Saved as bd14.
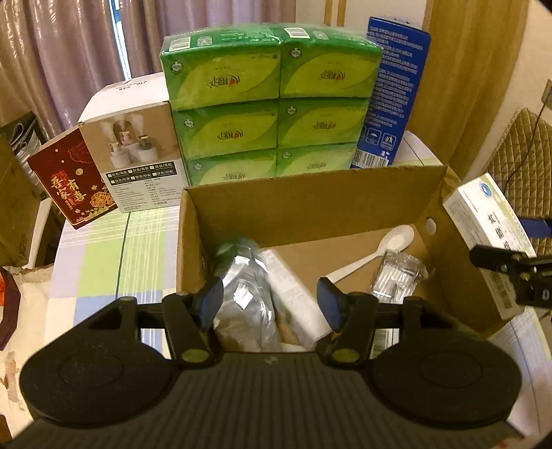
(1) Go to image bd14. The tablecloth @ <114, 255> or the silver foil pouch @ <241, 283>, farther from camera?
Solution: tablecloth
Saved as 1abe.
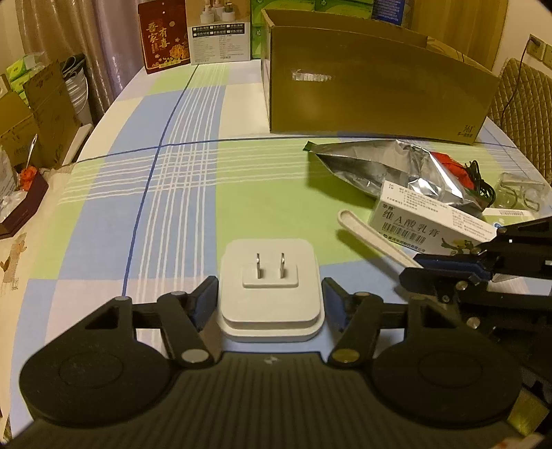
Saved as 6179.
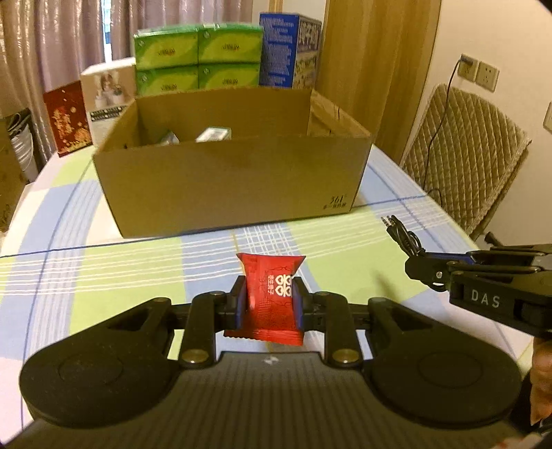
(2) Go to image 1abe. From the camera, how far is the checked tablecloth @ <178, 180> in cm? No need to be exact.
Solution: 24
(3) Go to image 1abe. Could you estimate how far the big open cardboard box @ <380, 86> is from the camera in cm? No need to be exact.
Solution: 25
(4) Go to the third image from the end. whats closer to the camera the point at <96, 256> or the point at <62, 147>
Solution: point at <62, 147>
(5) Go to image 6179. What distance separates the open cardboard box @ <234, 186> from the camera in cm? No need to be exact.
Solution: 30
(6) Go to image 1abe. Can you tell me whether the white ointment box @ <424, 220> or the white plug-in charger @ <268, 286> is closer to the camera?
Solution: white plug-in charger
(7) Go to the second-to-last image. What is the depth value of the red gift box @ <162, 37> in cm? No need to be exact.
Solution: 40
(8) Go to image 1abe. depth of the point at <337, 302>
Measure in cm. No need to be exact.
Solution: 11
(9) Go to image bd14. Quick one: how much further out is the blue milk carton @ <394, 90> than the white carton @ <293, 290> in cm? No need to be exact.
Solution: 6
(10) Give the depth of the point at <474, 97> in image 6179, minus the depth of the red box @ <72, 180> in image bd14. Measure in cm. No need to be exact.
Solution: 29
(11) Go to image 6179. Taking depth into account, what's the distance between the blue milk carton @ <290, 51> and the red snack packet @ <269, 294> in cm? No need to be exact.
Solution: 53
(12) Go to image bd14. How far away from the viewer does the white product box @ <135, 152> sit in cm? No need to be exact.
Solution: 31
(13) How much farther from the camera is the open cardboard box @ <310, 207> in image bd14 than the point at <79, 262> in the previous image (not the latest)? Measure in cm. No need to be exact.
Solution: 12
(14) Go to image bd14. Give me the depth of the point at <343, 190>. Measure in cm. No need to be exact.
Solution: 29
